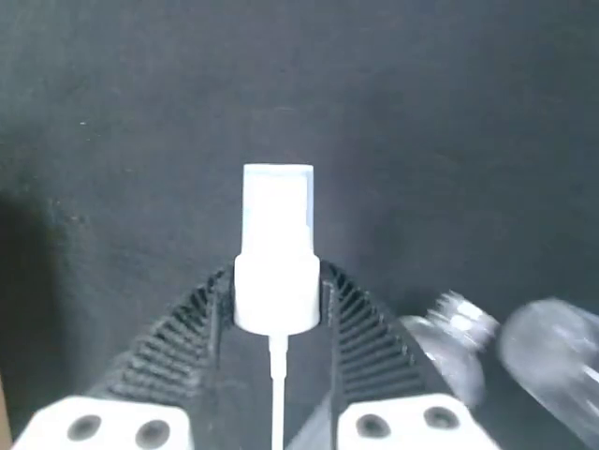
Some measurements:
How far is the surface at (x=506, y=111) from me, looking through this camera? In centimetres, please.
18.0
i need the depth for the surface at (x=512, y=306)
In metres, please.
0.186
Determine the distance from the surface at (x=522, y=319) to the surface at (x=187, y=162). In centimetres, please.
15.9
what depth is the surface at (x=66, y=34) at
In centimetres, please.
17.5
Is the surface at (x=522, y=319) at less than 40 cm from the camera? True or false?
True.
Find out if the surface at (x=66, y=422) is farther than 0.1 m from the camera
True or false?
False.
